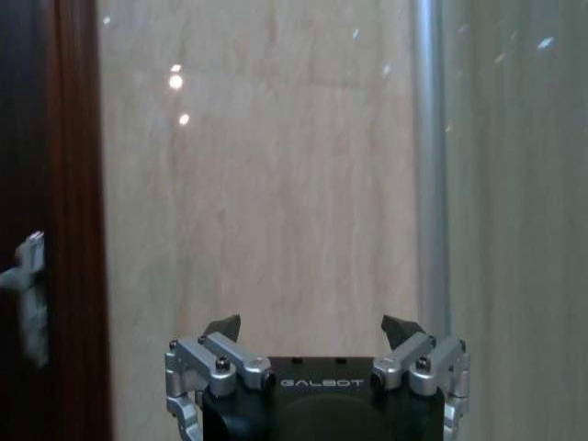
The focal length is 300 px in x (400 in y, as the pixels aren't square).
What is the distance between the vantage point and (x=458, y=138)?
1.781 ft

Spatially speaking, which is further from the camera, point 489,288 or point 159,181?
point 489,288

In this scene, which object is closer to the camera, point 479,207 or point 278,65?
point 278,65

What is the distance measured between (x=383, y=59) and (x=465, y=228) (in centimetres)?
28.1

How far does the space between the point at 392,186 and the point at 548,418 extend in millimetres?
537

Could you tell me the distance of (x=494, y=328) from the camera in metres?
0.596

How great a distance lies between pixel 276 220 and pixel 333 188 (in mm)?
105

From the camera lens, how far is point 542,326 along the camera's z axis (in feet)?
2.115

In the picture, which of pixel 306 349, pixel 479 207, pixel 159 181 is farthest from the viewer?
pixel 479 207

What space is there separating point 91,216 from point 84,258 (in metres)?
0.040

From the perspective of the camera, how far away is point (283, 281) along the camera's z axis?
470 mm

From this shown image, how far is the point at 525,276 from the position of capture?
0.625 m

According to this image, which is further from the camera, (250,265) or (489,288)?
(489,288)

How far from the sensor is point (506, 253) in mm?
606

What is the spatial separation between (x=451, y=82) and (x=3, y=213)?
2.393 feet

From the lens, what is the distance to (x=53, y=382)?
373 millimetres

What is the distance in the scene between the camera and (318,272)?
19.25 inches

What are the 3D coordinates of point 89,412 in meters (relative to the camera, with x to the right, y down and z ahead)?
(-0.258, 0.174, 0.368)

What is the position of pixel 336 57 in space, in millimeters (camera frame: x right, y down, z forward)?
(67, -212, 498)

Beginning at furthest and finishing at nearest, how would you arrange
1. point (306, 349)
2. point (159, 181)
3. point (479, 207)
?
point (479, 207) → point (306, 349) → point (159, 181)

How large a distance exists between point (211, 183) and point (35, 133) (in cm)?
27.7

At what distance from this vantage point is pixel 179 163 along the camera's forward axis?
0.422 metres

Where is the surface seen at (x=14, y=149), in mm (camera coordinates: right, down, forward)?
(-420, -86, 441)
